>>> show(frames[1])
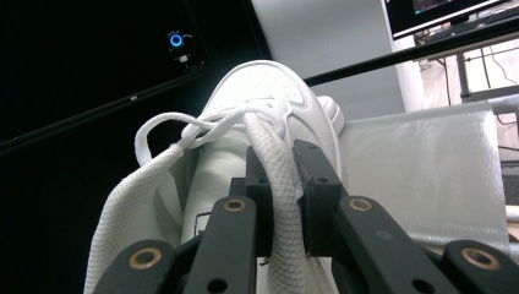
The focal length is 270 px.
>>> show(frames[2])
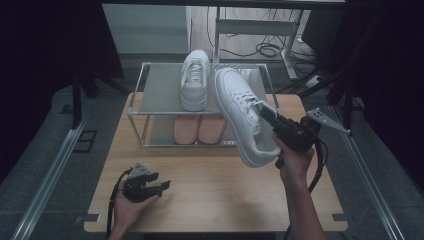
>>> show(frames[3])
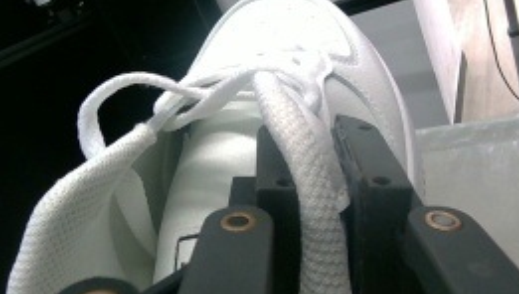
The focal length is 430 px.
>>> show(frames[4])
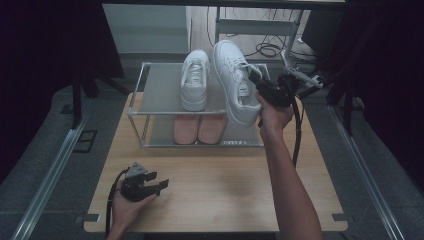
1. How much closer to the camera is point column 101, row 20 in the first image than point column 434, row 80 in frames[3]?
42.5 cm
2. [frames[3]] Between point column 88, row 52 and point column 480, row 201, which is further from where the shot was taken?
point column 88, row 52
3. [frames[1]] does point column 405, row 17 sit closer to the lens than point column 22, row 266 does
no
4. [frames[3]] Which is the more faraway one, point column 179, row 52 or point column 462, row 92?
point column 462, row 92
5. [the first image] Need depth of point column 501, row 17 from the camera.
approximately 115.0 cm
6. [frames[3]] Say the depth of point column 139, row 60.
approximately 146.2 cm
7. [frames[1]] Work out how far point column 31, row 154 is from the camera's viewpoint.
approximately 96.4 cm
